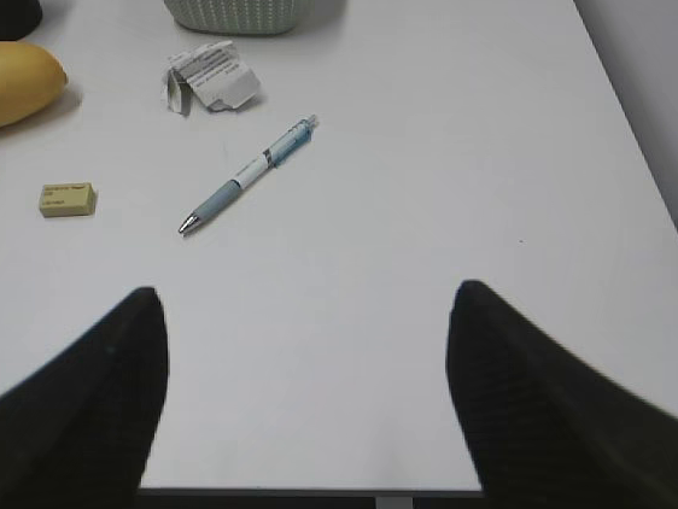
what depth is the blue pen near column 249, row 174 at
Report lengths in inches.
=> I'd estimate 16.7 inches.
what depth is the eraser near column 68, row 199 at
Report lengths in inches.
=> I'd estimate 15.9 inches.
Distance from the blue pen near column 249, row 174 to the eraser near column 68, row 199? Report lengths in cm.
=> Roughly 12.3 centimetres in a straight line.
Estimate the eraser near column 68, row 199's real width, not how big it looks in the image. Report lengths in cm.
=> 2.3 centimetres
